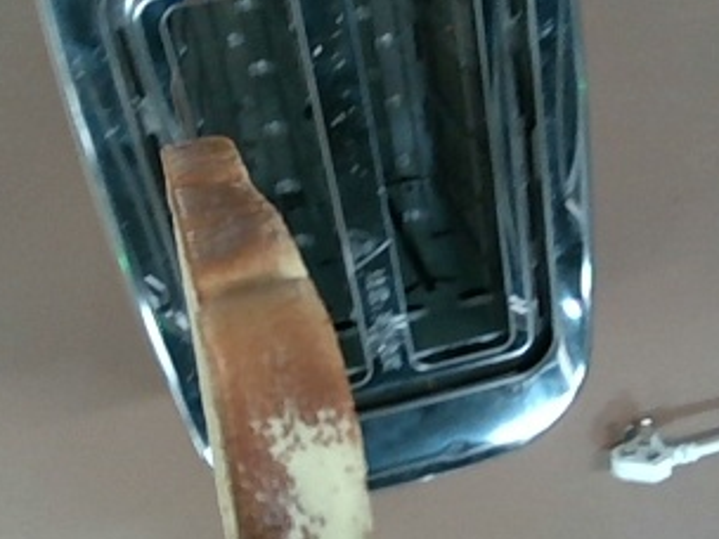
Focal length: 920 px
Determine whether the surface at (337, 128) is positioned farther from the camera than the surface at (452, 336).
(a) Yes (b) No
b

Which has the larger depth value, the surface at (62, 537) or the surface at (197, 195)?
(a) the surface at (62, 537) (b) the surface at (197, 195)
a

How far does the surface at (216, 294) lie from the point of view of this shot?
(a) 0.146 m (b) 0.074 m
a

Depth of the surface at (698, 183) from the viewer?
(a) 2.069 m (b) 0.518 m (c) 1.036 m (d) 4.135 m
b

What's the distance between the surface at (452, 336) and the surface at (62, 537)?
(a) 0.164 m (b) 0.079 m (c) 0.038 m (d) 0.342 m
d

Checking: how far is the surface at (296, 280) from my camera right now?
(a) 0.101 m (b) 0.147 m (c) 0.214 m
b

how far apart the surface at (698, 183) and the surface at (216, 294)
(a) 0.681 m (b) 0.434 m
b

